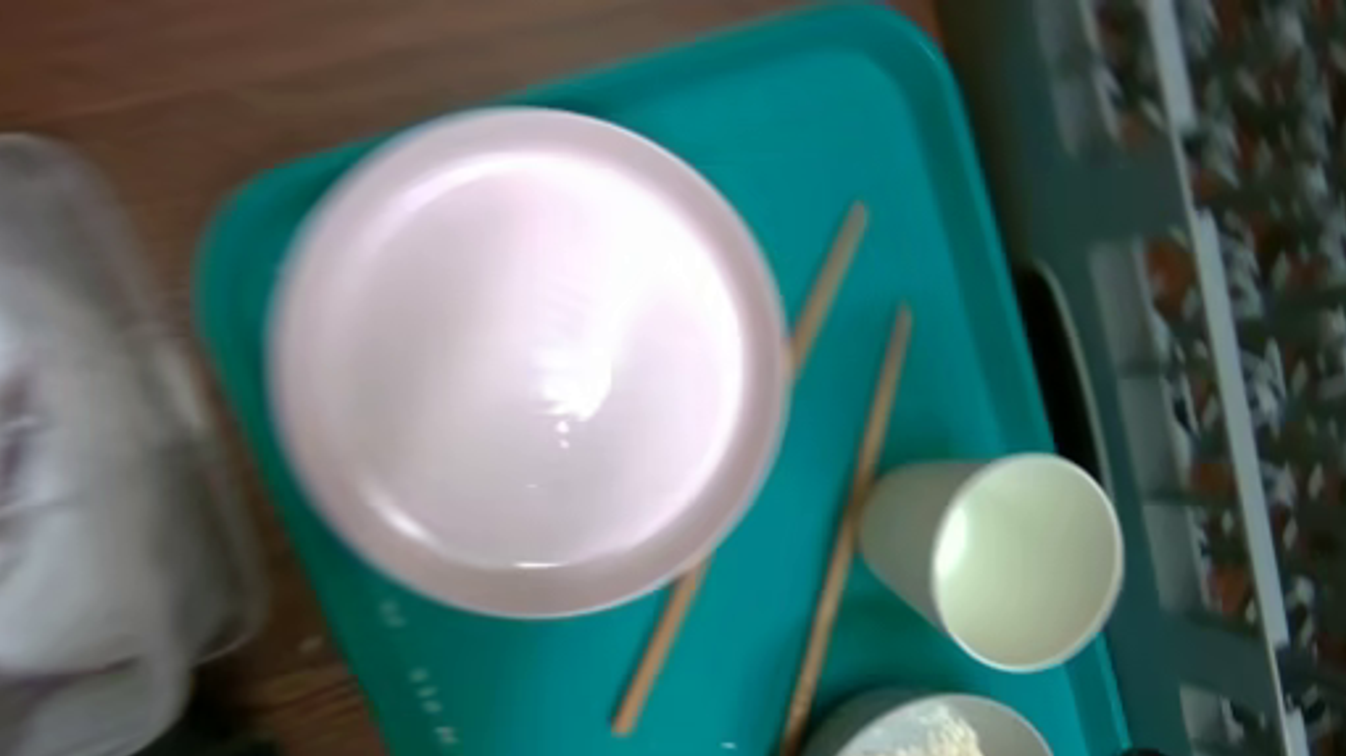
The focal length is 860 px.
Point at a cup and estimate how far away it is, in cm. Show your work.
Position in the image: (991, 536)
Opposite edges: (910, 467), (1102, 624)
Size in pixels = sqrt((1102 - 910)**2 + (624 - 467)**2) = 248 px
True size ~ 9.0 cm
Depth = focal length * true size / size in pixels = 860 * 9.0 / 248 = 31.2 cm
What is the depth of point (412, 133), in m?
0.298
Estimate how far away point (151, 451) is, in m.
0.298
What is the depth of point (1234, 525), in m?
0.311
